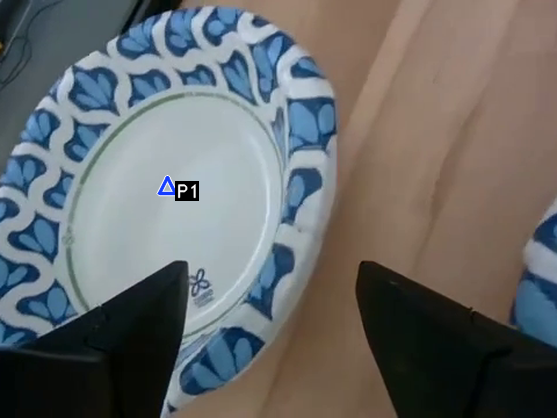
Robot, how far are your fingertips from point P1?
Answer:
Estimated at 11.3 centimetres.
